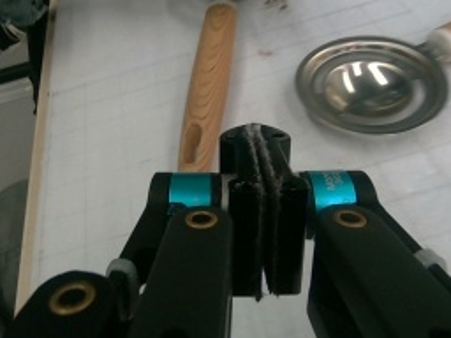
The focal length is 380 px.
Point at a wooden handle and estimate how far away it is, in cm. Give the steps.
Pixel: (205, 101)
Edges: (191, 83), (226, 90)
Apparent size = √((226 − 191)² + (90 − 83)²) = 36 px
Real size ≈ 1.9 cm
Distance from the camera = focal length × real size / apparent size = 380 × 1.9 / 36 = 20.1 cm
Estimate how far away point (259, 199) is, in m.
0.072
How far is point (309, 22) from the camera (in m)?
0.252
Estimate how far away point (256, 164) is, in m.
0.079
